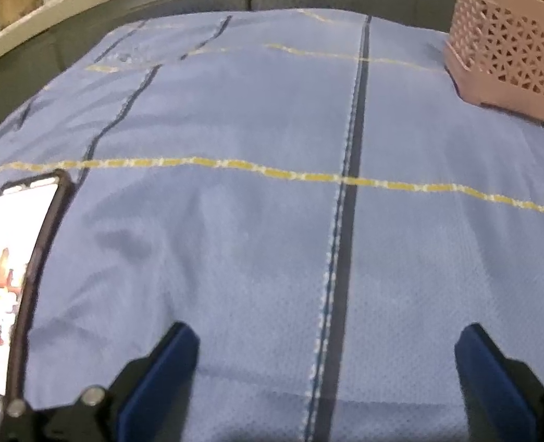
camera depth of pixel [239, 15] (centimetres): 35.0
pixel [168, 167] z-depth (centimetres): 16.9
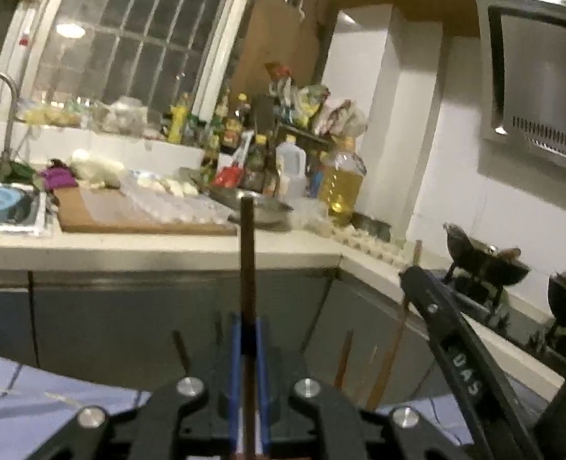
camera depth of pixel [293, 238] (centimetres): 86.2
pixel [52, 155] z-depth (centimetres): 72.5
